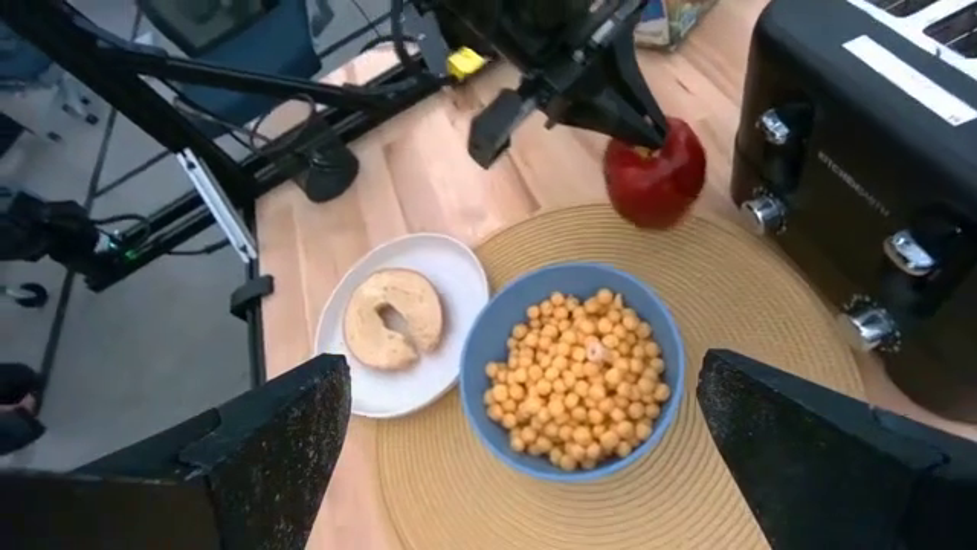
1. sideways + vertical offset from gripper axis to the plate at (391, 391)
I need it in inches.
Left: 3.7 inches, then down: 7.7 inches.
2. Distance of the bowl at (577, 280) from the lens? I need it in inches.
~14.7 inches.
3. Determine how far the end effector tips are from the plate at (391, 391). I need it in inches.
~14.1 inches.
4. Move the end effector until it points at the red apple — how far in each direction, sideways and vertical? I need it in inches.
Right: 4.3 inches, then up: 0.0 inches.
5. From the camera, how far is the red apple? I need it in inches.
~13.4 inches.
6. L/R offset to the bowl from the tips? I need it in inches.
Right: 2.4 inches.
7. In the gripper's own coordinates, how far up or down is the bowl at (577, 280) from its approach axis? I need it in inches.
Down: 3.0 inches.
